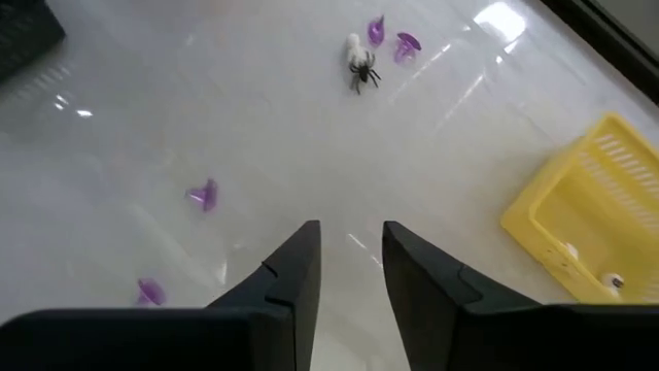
From the viewpoint of someone looking back toward the camera, is the yellow basket near (582, 216) on their right or left?
Left

To find the black basket near (31, 29) in a copy of this photo flipped top-to-bottom, should you look on the left or right?
Left

